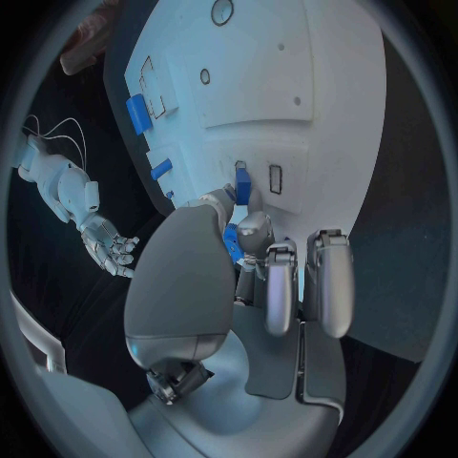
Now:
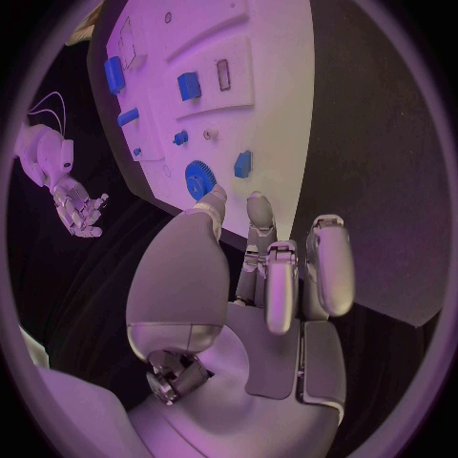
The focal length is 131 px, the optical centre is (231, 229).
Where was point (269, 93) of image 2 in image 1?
[318, 208]
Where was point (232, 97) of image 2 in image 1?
[281, 201]
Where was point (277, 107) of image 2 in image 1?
[322, 221]
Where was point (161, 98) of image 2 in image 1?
[198, 160]
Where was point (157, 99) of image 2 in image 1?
[194, 158]
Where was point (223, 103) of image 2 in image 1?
[272, 203]
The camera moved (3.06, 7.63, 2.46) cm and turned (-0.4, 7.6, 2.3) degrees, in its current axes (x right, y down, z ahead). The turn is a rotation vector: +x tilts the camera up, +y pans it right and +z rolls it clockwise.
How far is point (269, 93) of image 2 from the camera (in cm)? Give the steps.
Same point in image 1: (318, 208)
Lens distortion: too large to triangulate
Depth by eye ≈ 8.8 cm
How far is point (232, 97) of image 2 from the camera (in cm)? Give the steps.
Same point in image 1: (281, 201)
Lens distortion: small
Corrected for the turn = (281, 201) rotated by (0.4, -7.6, -2.3) degrees = (261, 200)
Disparity in y = 200 − 97 = 103 px
Pixels from centre = 200 − 229 = -29 px
Depth = (focal length × move down − pixels from centre × move ahead) / disparity = (131 × 7.63 − (-29) × 2.46) / 103 = (999.53 − (-71.34)) / 103 = 1070.87 / 103 = 10.4 cm
